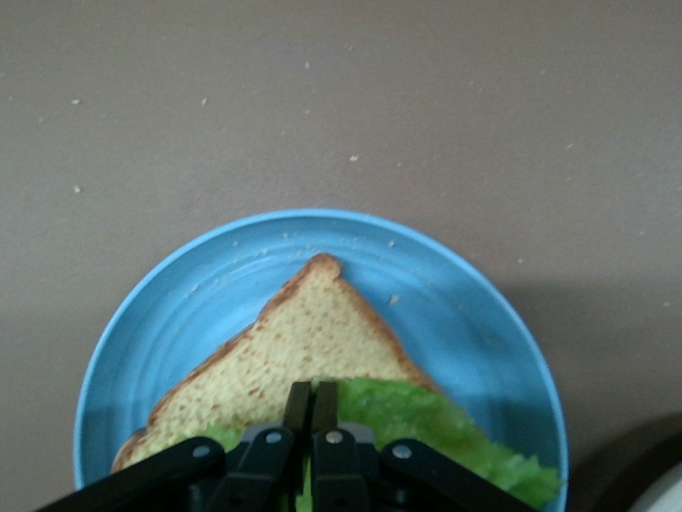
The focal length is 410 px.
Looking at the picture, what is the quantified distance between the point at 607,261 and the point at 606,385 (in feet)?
0.179

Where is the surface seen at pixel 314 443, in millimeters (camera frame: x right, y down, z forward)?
(-8, 52, 115)

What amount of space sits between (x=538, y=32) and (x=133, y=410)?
0.815ft

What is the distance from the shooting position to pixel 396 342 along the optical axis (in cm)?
17.1

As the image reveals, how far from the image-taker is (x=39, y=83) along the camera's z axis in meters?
0.204

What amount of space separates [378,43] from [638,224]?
5.60 inches

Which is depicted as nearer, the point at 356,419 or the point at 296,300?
the point at 356,419

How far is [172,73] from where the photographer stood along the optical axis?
0.198 metres

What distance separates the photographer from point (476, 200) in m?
0.186

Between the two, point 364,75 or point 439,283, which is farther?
point 364,75

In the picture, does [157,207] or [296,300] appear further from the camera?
[157,207]

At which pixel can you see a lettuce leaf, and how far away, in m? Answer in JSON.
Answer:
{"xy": [426, 421], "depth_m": 0.149}

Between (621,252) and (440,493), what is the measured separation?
5.68 inches

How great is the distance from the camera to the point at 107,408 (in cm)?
17.7

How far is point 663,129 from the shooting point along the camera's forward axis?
179 mm

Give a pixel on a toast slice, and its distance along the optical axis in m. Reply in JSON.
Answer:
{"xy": [289, 346], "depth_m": 0.168}

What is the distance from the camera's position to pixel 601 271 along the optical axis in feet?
0.595

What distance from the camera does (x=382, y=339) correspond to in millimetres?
168

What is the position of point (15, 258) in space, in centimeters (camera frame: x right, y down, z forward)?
(-16.4, 0.1, 20.4)
